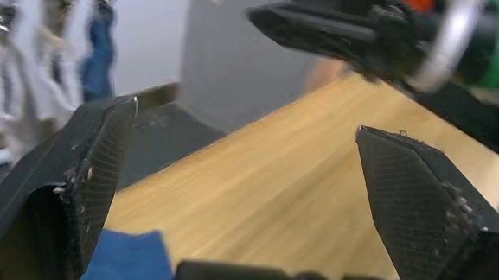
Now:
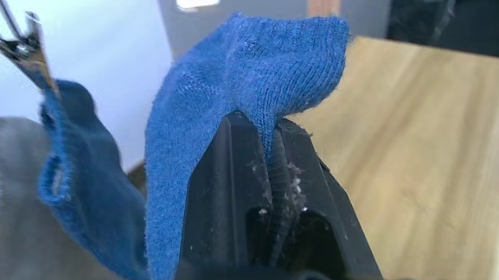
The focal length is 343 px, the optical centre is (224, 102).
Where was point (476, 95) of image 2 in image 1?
[425, 137]
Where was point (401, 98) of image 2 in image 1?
[366, 119]
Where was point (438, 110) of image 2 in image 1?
hidden
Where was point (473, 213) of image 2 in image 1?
hidden
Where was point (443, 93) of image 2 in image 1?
[400, 126]
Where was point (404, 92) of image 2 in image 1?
[370, 114]
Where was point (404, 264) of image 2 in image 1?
[325, 250]
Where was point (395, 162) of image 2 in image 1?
[344, 170]
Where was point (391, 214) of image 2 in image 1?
[327, 210]
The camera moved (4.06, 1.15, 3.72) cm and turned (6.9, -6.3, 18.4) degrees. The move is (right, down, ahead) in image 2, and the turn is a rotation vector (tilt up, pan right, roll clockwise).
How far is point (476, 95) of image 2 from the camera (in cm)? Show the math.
In image 1: (425, 137)
Lens distortion: too large to triangulate
Depth: about 40.6 cm
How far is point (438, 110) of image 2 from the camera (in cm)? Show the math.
In image 1: hidden, so can't triangulate
Depth: about 40.5 cm
